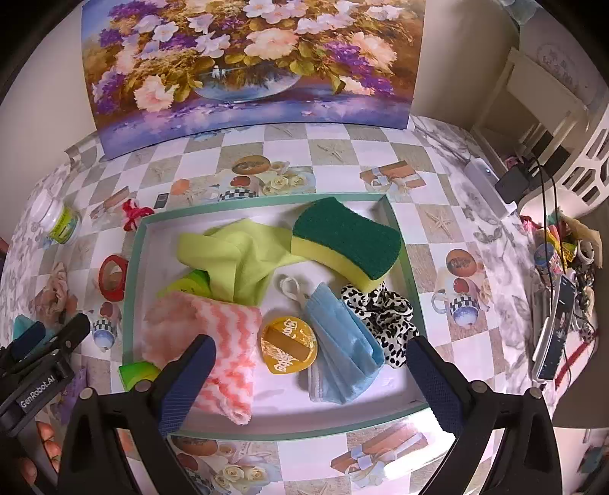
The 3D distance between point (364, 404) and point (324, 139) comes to 0.35 m.
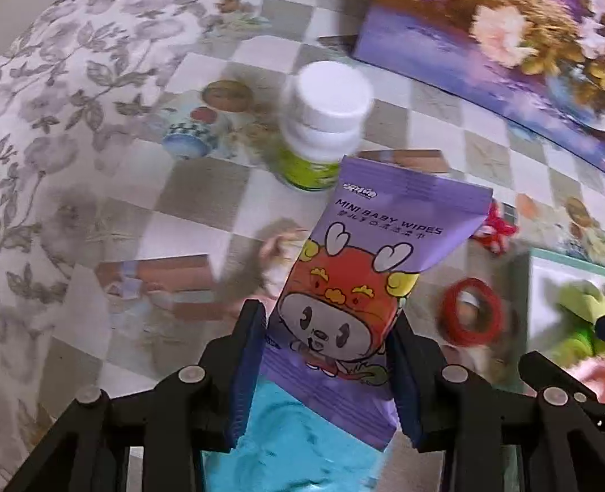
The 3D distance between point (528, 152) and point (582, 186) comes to 0.11 m.
